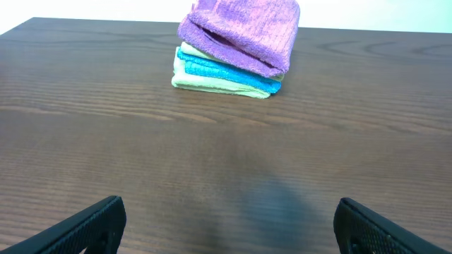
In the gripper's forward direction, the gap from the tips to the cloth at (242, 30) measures 26.1 centimetres.
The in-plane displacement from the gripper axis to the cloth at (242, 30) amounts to 2.0 centimetres to the right and 5.4 centimetres up.
